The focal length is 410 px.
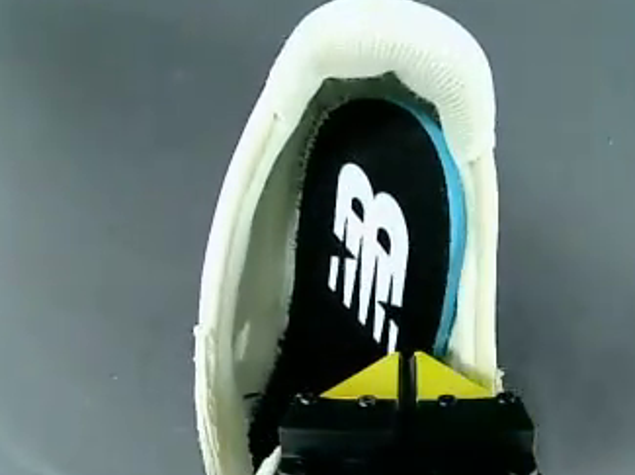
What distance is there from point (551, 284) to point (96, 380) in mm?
243

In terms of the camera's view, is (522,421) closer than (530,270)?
Yes

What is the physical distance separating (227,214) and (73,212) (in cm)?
13.4

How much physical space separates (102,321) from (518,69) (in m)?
0.25

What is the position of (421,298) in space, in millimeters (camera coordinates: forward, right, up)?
(109, 28, -17)

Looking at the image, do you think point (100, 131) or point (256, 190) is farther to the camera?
point (100, 131)

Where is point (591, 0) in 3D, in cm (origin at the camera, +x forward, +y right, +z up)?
(17.1, 15.4, 14.0)

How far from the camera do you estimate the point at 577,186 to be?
17.7 cm

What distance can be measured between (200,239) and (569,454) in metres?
0.23

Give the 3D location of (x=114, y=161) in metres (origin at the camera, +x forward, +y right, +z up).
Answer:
(0.184, -0.103, 0.034)

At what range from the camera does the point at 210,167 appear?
7.19 inches

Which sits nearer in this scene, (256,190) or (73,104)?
(256,190)

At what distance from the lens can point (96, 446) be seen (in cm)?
19.2

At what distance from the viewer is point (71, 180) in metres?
0.19

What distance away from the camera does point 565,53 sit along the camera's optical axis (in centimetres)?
17.4

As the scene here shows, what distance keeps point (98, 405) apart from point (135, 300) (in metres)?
0.07

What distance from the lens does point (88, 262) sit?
0.19 meters

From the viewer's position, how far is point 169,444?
189 mm

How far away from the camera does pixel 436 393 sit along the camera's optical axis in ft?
0.27

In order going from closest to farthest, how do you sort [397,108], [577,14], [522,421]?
[522,421]
[397,108]
[577,14]

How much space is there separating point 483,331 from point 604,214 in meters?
0.14

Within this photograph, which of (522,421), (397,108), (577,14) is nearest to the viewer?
(522,421)

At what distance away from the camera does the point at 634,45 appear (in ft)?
0.56
